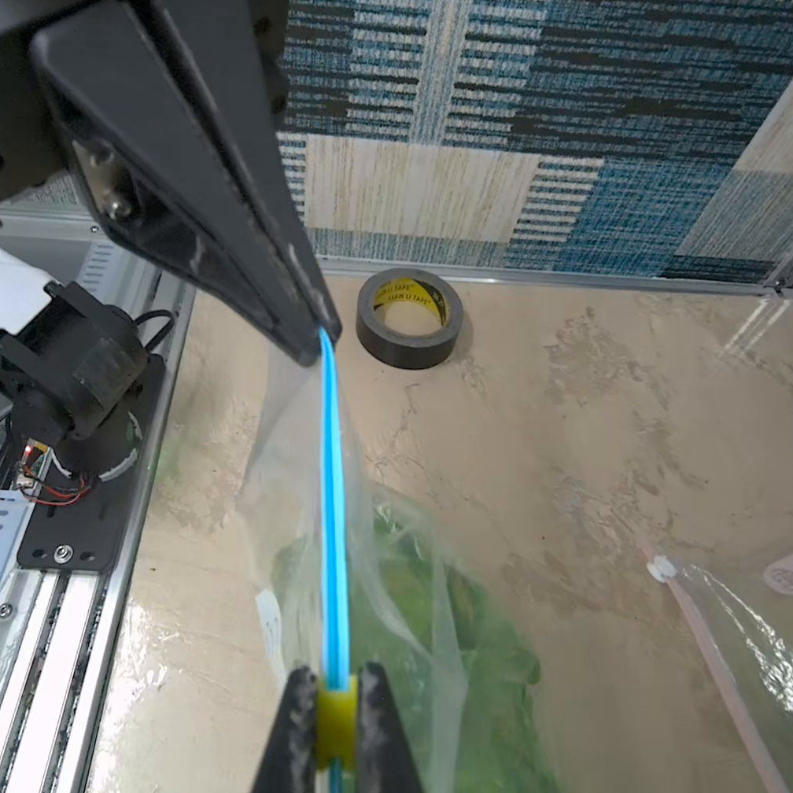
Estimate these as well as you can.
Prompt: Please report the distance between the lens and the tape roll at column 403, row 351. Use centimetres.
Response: 50.9cm.

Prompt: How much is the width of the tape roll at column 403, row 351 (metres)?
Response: 0.103m.

